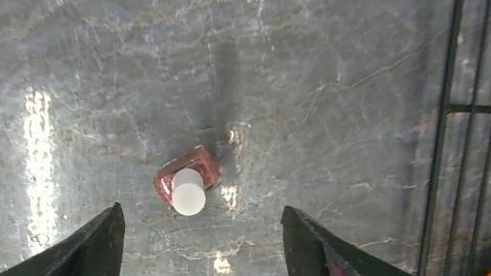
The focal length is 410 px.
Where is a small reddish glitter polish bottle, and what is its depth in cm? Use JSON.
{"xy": [184, 180], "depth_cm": 19.1}
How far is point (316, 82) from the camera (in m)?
0.24
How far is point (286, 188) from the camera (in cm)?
25.6
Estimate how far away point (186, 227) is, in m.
0.26
